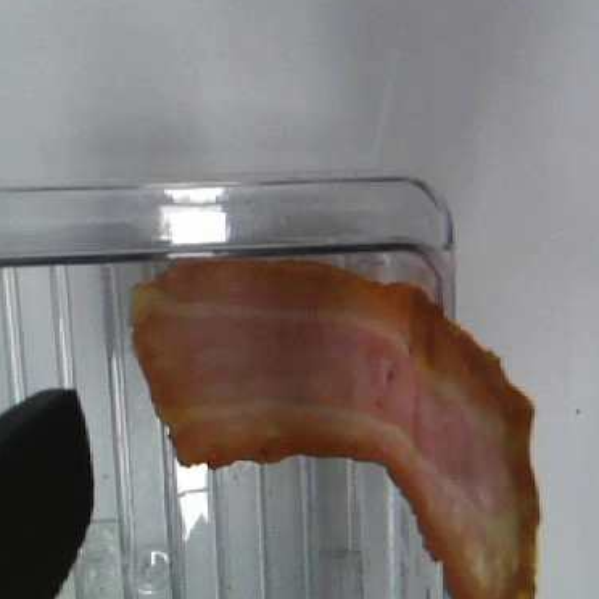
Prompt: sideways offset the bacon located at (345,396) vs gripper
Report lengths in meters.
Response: 0.013 left

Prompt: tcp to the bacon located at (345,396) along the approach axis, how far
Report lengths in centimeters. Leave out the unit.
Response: 5.9

